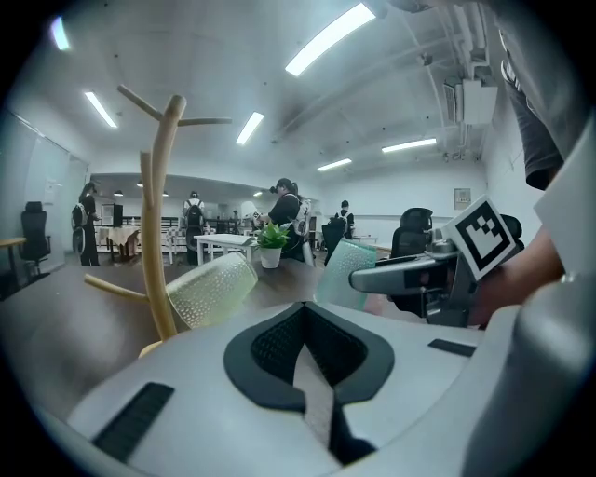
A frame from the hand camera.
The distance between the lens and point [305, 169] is 535 cm.
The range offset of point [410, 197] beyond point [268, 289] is 310 cm.
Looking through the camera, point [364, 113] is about 231 cm away.
